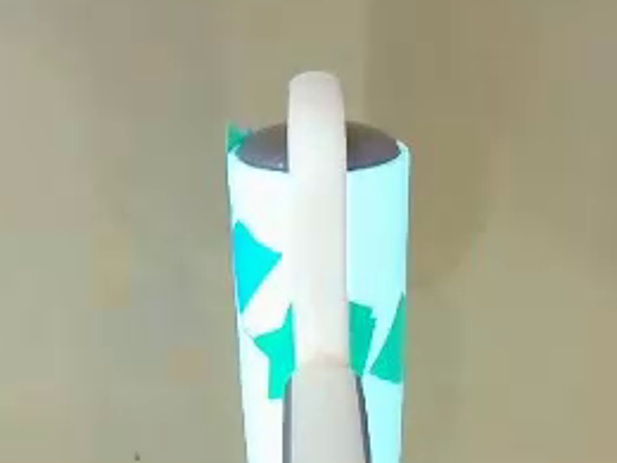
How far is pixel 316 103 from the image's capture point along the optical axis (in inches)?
7.04

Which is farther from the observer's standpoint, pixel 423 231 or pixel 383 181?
pixel 423 231

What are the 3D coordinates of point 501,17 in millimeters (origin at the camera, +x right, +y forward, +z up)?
(72, 312, 82)

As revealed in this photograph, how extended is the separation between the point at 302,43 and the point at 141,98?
0.07 m

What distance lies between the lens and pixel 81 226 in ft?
1.16

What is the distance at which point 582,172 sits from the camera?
1.064 feet

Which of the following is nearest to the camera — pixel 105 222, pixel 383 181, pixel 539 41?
pixel 383 181

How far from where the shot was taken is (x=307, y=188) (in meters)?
0.17

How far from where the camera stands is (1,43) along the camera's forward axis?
0.34m

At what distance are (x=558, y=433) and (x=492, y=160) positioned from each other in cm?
12.4

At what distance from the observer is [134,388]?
1.217 ft

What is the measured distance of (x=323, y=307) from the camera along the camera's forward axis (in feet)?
0.55

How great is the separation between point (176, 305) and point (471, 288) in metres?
0.12

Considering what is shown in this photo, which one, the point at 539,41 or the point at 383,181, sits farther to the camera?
the point at 539,41

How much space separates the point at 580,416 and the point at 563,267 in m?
0.07

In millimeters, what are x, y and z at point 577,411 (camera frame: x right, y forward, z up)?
(116, 352, -77)

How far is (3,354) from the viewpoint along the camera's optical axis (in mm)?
374

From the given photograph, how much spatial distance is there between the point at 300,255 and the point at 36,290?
22.8cm

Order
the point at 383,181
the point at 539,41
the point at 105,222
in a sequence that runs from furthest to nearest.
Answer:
the point at 105,222 → the point at 539,41 → the point at 383,181

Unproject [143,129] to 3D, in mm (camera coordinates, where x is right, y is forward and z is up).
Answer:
(-66, 339, 41)

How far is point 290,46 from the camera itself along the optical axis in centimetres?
32.4
